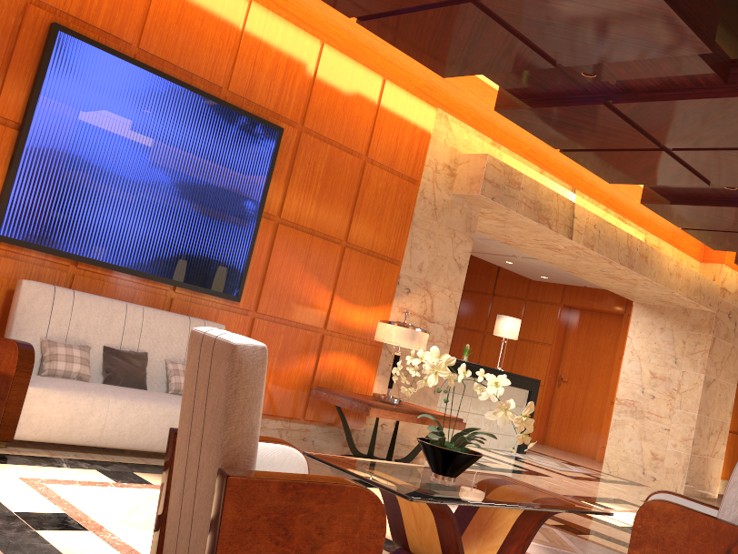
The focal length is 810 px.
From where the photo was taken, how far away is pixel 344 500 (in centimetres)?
252

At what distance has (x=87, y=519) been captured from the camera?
3.58 m

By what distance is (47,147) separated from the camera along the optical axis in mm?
5142

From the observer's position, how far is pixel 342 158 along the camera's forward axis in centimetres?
705

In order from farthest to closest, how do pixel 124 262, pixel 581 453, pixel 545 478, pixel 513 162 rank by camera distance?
1. pixel 581 453
2. pixel 545 478
3. pixel 513 162
4. pixel 124 262

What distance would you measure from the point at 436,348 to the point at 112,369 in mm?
2340

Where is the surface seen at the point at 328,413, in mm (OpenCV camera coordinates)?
(-364, 1216, 7261)

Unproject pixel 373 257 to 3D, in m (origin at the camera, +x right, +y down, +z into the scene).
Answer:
(0.05, -0.18, 7.46)

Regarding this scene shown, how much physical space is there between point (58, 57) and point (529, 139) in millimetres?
5497

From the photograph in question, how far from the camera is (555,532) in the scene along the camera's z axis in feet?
20.5

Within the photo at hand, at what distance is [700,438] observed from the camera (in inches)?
486

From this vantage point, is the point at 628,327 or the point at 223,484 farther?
the point at 628,327

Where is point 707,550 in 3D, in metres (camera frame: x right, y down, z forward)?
(1.76, 1.42, 4.32)

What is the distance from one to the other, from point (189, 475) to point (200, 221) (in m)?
3.56

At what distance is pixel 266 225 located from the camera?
6.54 m

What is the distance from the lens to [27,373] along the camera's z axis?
4.53 metres

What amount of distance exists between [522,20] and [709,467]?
9795 mm

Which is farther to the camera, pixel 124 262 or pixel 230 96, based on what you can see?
pixel 230 96

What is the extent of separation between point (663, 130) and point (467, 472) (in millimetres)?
3612

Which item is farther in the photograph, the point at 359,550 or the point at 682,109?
the point at 682,109

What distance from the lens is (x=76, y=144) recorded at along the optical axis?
17.3ft

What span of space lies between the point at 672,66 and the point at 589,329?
34.3 ft

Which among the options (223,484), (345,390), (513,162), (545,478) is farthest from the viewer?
(545,478)
